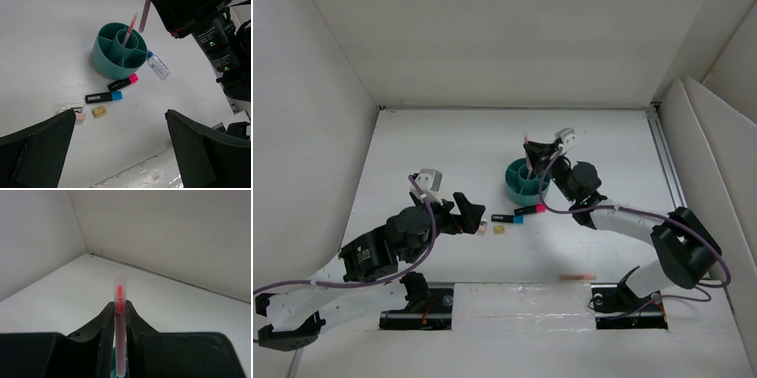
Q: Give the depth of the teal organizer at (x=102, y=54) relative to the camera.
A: 38 cm.
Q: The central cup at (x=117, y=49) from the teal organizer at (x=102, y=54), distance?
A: 4 cm.
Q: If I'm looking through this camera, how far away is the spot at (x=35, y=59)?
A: 40 cm.
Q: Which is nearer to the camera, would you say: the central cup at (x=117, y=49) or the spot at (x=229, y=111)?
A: The central cup at (x=117, y=49).
